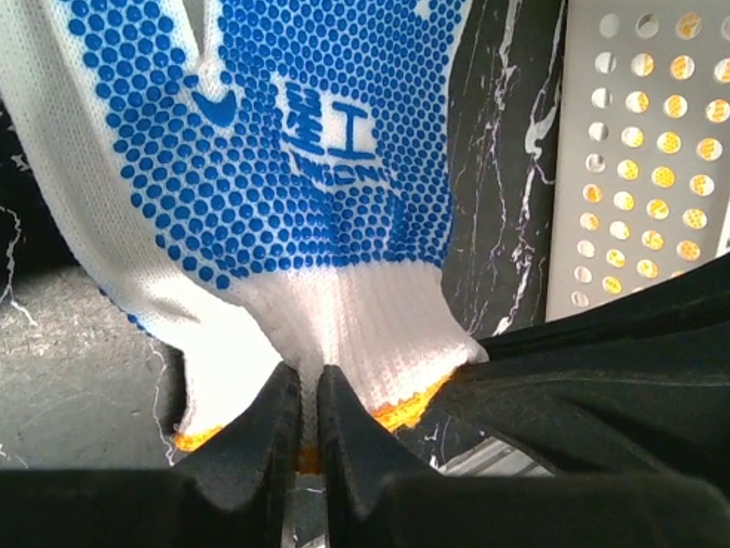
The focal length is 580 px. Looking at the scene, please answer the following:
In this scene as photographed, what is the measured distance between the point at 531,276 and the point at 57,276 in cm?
24.4

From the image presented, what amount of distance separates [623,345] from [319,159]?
0.307 feet

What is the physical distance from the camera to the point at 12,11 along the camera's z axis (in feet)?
0.401

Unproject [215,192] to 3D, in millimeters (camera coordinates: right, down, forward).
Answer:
(-36, -20, 138)

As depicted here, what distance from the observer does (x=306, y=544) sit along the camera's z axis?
0.880 feet

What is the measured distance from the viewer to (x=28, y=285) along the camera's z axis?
0.149m

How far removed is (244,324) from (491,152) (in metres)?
0.155

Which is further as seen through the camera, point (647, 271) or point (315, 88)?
point (647, 271)

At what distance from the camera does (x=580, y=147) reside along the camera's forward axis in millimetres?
285

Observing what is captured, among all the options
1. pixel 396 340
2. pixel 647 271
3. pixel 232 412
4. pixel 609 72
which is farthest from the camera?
pixel 647 271

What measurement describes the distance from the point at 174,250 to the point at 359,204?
0.201ft

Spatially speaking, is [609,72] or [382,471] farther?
[609,72]

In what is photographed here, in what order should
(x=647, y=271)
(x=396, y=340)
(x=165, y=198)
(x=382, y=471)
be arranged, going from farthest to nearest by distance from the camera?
(x=647, y=271) > (x=396, y=340) > (x=165, y=198) > (x=382, y=471)

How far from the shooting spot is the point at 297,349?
0.142 meters

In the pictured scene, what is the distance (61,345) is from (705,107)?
0.245 meters

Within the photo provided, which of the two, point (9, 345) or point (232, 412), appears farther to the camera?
point (232, 412)

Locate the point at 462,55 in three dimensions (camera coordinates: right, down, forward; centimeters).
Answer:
(3.7, -8.5, 23.4)

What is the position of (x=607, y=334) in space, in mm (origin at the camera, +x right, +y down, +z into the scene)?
(60, 15, 148)

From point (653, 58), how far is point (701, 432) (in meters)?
0.165

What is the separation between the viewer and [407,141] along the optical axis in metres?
0.193

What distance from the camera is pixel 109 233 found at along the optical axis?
13.7cm

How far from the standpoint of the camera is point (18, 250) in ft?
0.474

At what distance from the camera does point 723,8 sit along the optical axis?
0.220 metres
